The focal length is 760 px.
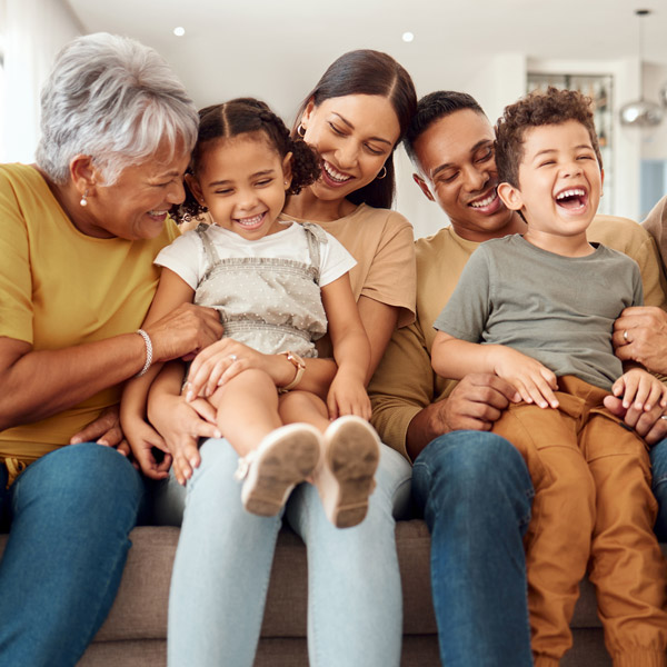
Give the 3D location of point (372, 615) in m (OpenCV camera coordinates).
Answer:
(0.05, 0.38, 1.04)

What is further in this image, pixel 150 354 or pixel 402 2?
pixel 402 2

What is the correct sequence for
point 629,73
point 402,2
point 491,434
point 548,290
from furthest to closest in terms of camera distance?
point 629,73 > point 402,2 > point 548,290 > point 491,434

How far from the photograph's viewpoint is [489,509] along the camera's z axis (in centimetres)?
114

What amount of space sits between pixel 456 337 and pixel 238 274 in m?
0.47

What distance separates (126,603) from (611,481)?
84 centimetres

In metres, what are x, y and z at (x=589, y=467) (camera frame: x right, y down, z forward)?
(0.46, 0.24, 1.36)

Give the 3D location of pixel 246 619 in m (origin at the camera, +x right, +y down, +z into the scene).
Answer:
(-0.12, 0.40, 1.07)

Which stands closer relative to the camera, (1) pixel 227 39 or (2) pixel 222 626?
(2) pixel 222 626

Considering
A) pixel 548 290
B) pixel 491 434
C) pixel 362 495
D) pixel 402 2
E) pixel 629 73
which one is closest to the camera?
pixel 362 495

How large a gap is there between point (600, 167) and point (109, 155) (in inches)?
40.3

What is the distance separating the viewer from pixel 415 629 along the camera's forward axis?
1.28 meters

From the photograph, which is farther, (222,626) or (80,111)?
(80,111)

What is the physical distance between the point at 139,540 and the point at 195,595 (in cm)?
25

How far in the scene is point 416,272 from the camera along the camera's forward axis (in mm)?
1892

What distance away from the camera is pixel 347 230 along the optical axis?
1.87 metres

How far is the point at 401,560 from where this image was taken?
128cm

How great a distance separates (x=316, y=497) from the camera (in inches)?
45.6

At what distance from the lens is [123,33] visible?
6750mm

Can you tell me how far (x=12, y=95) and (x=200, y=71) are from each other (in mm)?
2905

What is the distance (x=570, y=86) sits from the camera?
7395 mm

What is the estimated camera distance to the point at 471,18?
6.27 m

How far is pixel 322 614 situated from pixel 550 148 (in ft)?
3.46
